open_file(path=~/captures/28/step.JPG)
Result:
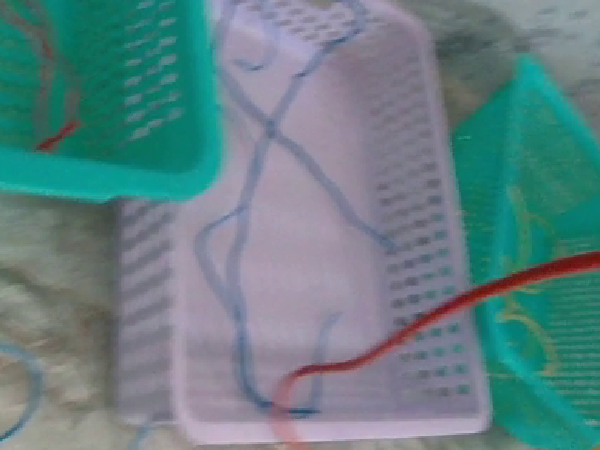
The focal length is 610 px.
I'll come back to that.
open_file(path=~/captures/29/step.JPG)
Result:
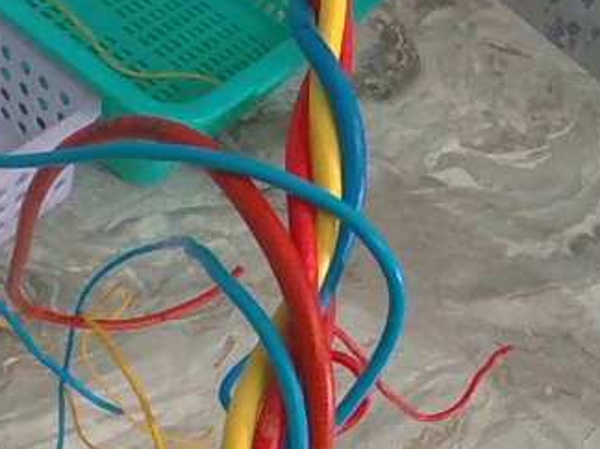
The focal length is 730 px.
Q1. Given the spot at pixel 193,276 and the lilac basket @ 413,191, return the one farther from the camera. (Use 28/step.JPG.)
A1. the lilac basket @ 413,191

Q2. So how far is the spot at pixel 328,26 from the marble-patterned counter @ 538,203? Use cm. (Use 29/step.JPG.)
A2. 50.6 centimeters

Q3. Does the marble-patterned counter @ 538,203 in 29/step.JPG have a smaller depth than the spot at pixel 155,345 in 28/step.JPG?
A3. no

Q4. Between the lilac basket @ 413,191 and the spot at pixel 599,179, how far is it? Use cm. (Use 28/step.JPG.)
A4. 33.2 centimeters

